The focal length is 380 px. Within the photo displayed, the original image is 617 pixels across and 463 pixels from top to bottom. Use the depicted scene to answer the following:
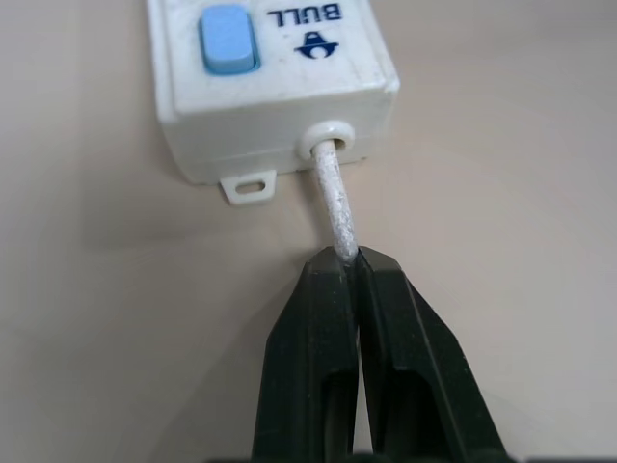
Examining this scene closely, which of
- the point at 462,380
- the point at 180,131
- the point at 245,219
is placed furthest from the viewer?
the point at 245,219

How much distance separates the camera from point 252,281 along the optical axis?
0.352 feet

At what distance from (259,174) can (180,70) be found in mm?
34

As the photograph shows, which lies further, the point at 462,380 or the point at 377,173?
the point at 377,173

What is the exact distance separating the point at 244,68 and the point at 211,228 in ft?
0.149

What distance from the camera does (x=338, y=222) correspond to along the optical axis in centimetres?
9.6

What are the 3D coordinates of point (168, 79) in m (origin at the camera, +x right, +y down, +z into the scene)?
(-0.035, -0.039, 0.095)

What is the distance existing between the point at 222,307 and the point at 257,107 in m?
0.053

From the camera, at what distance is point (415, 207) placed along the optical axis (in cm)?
11.3

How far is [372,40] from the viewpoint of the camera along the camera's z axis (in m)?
0.101

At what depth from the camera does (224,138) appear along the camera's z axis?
0.099 metres

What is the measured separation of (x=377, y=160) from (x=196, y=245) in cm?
6.1

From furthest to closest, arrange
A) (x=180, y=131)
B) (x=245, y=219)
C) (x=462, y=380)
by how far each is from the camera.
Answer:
(x=245, y=219) → (x=180, y=131) → (x=462, y=380)

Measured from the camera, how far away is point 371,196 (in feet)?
0.372

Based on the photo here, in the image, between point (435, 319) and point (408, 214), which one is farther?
point (408, 214)

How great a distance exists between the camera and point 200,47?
98 mm

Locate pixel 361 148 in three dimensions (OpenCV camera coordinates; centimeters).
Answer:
(1.6, -2.5, 11.4)

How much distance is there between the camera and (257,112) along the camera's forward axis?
0.094 metres

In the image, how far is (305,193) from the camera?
0.119 meters

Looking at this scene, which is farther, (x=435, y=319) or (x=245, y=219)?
(x=245, y=219)

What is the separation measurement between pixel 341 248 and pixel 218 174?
43 mm

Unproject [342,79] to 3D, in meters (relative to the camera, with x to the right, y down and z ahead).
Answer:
(0.008, -0.039, 0.095)

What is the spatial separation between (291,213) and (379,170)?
0.030 m
